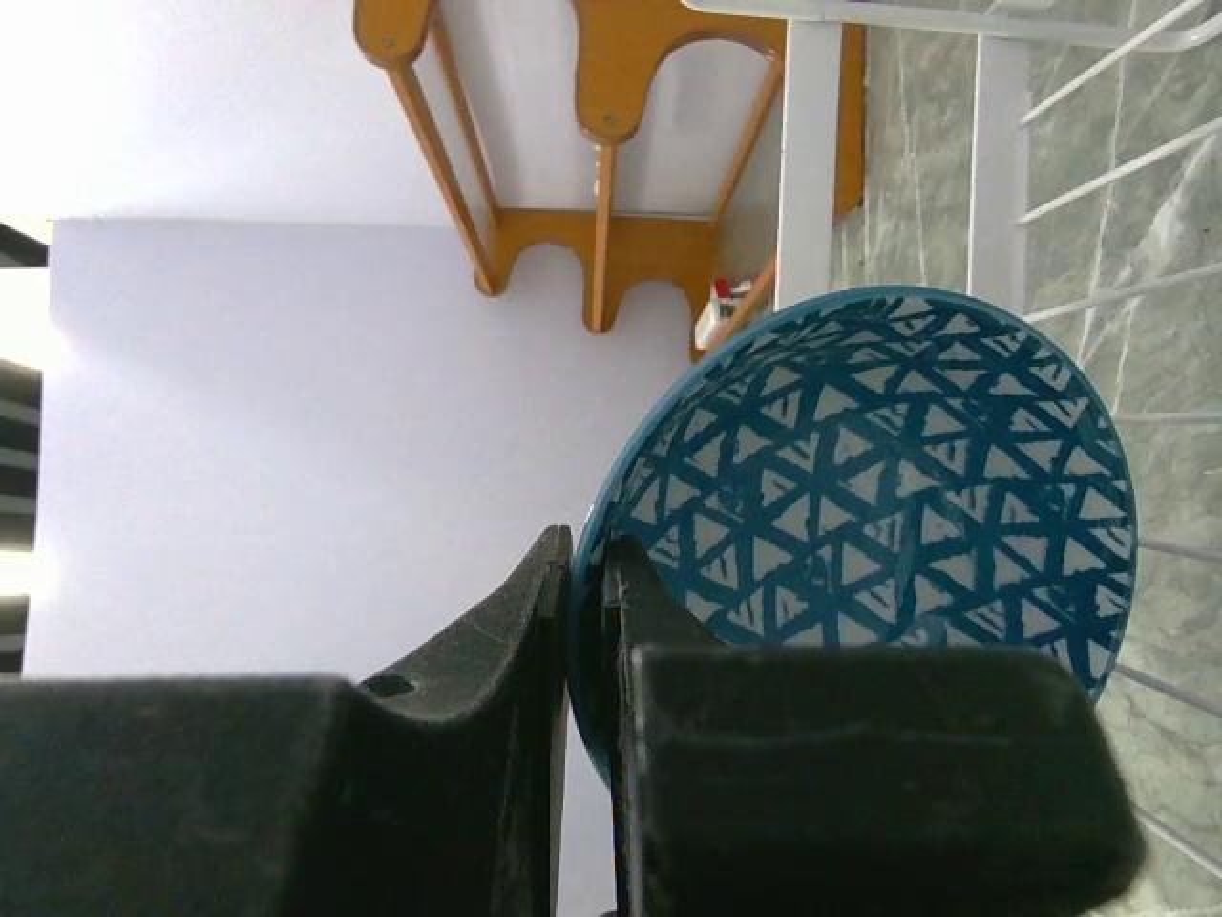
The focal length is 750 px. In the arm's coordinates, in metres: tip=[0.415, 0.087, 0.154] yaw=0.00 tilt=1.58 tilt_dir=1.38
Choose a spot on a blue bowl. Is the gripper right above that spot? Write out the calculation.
Blue bowl: at (888, 467)
Going straight down, the gripper lands at: (1145, 560)
Offset right in the picture ≈ -0.001 m
Offset up in the picture ≈ 0.027 m
Picture right, in the arm's axes = (cos(yaw), sin(yaw)) = (cos(0.00), sin(0.00)) = (1.000, 0.000)
Picture up, in the arm's axes = (-sin(yaw), cos(yaw)) = (0.000, 1.000)
Move = offset right × picture right + offset up × picture up = -0.001 × (1.000, 0.000) + 0.027 × (0.000, 1.000) = (-0.001, 0.027) m
Target = tip + move = (0.415, 0.087) + (-0.001, 0.027) = (0.414, 0.114) m
Distance to move = √((-0.001)² + 0.027²) = 0.027 m
Lined up (within 0.02 m)? 0.027 ≥ 0.02, so no
